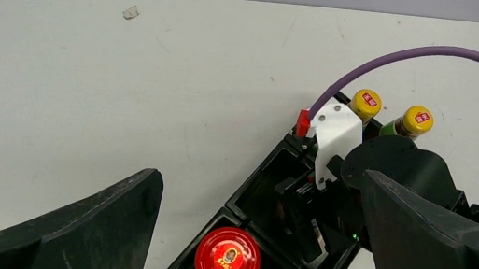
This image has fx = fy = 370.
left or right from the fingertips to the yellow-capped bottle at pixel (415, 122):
right
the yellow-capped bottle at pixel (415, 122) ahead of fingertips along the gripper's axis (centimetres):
19
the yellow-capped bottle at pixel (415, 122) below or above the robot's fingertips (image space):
above
